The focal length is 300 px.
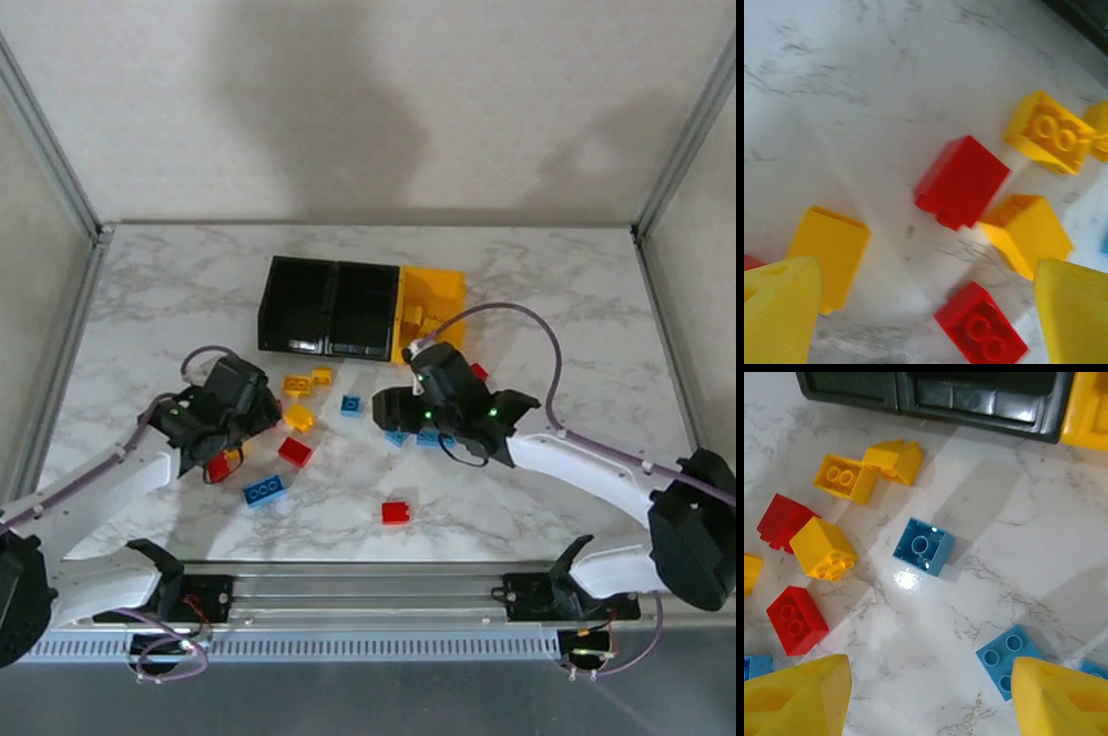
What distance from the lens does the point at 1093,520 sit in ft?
0.611

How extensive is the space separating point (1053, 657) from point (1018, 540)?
0.253 feet

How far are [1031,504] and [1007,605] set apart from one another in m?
0.071

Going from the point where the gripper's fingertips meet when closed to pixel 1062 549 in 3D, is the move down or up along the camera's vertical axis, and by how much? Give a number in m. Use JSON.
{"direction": "up", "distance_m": 0.039}

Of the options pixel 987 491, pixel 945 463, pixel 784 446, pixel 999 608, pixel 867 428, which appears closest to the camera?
pixel 999 608

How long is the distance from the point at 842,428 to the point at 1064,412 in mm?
212

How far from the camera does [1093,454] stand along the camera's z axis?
0.641 ft

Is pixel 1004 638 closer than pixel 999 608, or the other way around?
pixel 1004 638

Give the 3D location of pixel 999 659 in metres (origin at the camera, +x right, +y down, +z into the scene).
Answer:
(0.042, 0.060, 0.169)

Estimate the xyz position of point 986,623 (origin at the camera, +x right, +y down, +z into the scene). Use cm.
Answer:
(4.1, 4.7, 19.9)

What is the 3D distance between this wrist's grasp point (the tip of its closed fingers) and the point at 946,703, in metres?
0.124

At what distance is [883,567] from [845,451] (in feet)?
0.415

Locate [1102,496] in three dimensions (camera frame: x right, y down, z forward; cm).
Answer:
(11.2, -3.6, 18.7)

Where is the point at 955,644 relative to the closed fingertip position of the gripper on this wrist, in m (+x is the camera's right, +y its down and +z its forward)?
(0.019, 0.026, 0.112)

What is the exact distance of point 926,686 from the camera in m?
0.206

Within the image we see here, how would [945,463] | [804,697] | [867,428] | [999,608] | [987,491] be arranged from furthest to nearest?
1. [867,428]
2. [945,463]
3. [987,491]
4. [999,608]
5. [804,697]

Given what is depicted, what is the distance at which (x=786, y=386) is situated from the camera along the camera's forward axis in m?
0.352

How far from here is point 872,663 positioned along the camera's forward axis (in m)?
0.227

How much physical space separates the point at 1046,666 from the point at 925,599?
0.143 m

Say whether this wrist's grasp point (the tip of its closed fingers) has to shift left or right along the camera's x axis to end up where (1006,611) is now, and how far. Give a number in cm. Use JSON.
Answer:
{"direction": "right", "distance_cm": 5.2}

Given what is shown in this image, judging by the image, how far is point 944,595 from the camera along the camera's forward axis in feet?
0.708

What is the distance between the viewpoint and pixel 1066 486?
0.198m

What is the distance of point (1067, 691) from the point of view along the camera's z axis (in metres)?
0.068

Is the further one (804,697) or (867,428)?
(867,428)

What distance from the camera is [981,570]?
8.22 inches

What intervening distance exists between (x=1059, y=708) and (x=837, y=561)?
0.661 ft

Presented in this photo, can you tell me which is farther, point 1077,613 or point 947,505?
point 947,505
